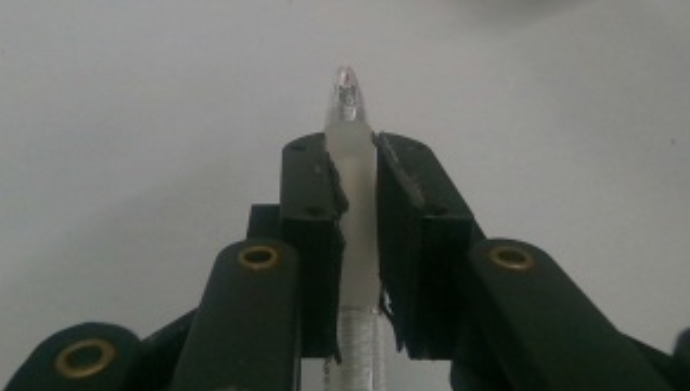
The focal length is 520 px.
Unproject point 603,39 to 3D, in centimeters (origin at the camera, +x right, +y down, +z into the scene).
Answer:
(11.5, -7.0, 23.7)

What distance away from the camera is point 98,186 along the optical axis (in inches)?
5.27

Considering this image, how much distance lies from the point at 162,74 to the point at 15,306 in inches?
3.25

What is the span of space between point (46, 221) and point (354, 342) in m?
0.088

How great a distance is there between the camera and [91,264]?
0.123 m

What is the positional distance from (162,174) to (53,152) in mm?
31

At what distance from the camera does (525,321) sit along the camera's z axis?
0.209 feet

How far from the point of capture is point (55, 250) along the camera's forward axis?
0.400 feet

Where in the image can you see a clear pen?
(347,124)

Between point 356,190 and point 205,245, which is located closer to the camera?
point 356,190

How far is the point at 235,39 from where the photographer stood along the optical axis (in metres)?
0.178

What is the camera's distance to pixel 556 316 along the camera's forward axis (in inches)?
2.54

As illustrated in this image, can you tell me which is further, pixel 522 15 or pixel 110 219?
pixel 522 15

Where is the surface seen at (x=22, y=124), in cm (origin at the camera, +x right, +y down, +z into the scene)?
(-9.2, -2.0, 13.8)

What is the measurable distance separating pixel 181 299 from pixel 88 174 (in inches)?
1.77

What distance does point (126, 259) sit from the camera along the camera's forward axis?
12.6 centimetres

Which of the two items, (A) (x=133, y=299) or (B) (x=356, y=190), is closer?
(B) (x=356, y=190)

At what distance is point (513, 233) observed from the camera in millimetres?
163
